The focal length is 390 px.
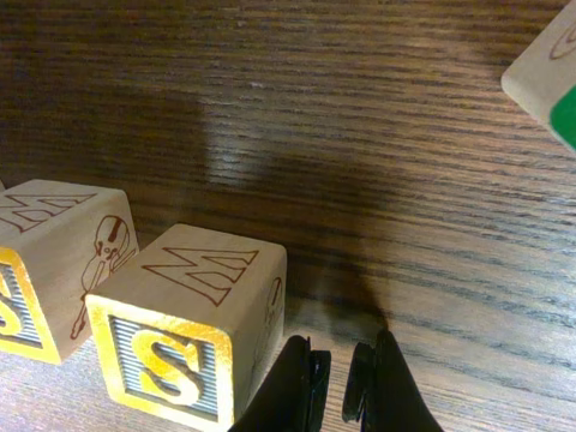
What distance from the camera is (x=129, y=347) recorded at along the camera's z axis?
0.256 ft

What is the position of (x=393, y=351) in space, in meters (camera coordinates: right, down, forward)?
(0.021, 0.027, 0.076)

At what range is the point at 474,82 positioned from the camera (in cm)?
6.6

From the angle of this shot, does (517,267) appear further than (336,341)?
No

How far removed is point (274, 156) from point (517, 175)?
0.048m

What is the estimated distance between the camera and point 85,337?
9.4 centimetres

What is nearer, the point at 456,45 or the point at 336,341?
the point at 456,45

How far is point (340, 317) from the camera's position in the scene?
97 millimetres

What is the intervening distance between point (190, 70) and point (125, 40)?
0.051 ft

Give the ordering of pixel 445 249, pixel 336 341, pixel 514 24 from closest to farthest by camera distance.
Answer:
pixel 514 24
pixel 445 249
pixel 336 341

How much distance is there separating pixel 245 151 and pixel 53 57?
1.95 inches

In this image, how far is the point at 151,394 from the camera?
3.26 inches

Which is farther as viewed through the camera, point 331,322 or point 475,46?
point 331,322

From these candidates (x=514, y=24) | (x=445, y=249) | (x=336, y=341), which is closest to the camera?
(x=514, y=24)

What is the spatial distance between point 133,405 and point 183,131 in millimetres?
61

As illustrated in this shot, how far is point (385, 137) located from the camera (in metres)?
0.075

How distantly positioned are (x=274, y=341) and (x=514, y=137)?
0.069 m

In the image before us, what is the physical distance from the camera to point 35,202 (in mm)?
94

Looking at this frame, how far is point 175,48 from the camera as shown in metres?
0.081

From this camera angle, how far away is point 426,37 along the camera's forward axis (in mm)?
65

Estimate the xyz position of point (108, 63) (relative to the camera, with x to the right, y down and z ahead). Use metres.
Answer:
(-0.039, -0.033, 0.088)

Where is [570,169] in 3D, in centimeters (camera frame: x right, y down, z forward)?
(5.1, -0.8, 6.7)
